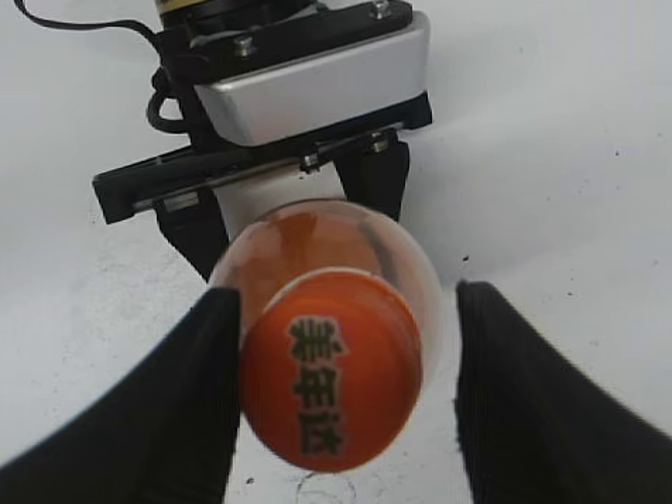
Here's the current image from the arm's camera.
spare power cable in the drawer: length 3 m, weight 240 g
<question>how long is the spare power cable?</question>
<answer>3 m</answer>
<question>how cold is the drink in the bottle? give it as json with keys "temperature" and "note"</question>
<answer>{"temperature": null, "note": "can't tell the temperature from a photo"}</answer>
<question>Depth reading at the orange cap at <326, 369>? Reply in plain English.</question>
<answer>It's roughly 4.2 in from the lens.</answer>
<question>Which of the surface at <558, 27> or the surface at <480, 353> is the shorter distance from the camera? Reply in plain English.</question>
<answer>The surface at <480, 353> is closest.</answer>
<question>How far does the surface at <26, 120> lie from the point of view of this shot? Reply in plain English.</question>
<answer>13.5 in, roughly.</answer>
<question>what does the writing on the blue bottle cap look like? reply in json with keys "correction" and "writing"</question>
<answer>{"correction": "the cap is orange, not blue", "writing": "three chinese characters, 美年达"}</answer>
<question>How far does the surface at <331, 353> lie from the point of view of this shot? Reply in plain English.</question>
<answer>It's about 4.2 in away.</answer>
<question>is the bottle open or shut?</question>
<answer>it's shut, with its lid on.</answer>
